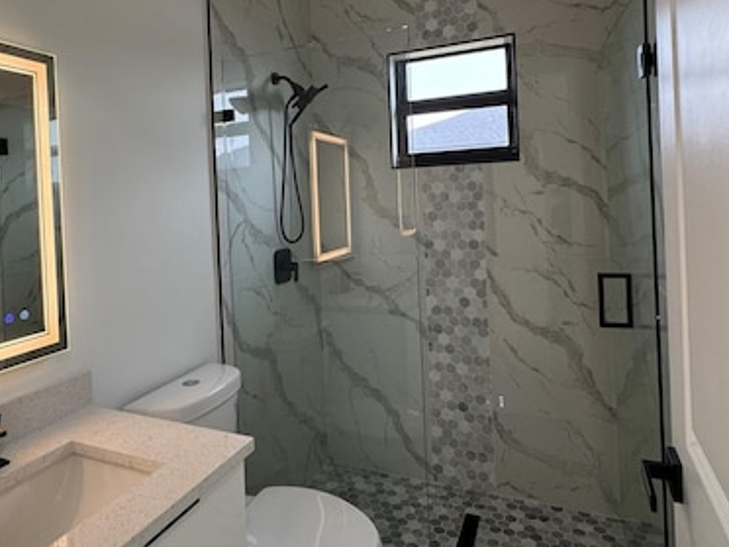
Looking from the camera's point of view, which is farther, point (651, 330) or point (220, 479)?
point (651, 330)

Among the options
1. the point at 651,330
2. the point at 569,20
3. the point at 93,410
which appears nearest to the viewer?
the point at 93,410

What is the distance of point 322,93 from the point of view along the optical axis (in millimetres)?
2351

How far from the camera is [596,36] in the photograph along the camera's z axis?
7.23 ft

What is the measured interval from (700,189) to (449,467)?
220cm

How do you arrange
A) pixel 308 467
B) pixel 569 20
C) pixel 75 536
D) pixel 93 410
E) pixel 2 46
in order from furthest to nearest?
pixel 308 467 → pixel 569 20 → pixel 93 410 → pixel 2 46 → pixel 75 536

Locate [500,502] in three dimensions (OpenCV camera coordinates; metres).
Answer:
(0.62, 1.05, 2.66)

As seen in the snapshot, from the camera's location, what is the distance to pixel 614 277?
2286 millimetres

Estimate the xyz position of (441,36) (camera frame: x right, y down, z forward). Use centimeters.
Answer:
(38, -119, 241)

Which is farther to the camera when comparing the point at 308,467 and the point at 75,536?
the point at 308,467

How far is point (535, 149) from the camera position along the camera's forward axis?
7.79ft

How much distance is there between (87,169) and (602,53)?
211 centimetres

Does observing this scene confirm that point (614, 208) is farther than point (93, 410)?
Yes

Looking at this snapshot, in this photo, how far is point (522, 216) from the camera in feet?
8.00

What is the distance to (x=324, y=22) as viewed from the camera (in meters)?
2.59

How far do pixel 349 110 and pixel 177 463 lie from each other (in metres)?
1.72

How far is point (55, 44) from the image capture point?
128cm

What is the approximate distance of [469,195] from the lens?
2494 mm

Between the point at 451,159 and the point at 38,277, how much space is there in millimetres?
1867

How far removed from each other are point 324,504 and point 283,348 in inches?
31.1

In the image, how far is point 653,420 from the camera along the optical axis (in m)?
1.84

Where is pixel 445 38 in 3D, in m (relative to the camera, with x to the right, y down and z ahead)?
(0.39, -1.17, 2.41)

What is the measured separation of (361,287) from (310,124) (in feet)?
2.75
